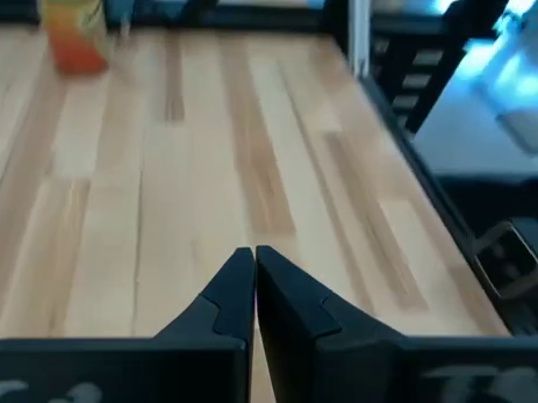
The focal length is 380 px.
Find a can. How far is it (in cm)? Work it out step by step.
Location: (71, 4)
Edge pixels: (46, 31), (105, 26)
Span in the image = sqrt((105 - 46)**2 + (31 - 26)**2) = 59 px
Actual span ~ 6.3 cm
Depth = focal length * actual span / span in the image = 380 * 6.3 / 59 = 40.6 cm
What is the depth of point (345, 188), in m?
0.363
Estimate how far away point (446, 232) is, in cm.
33.6
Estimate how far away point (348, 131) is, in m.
0.422
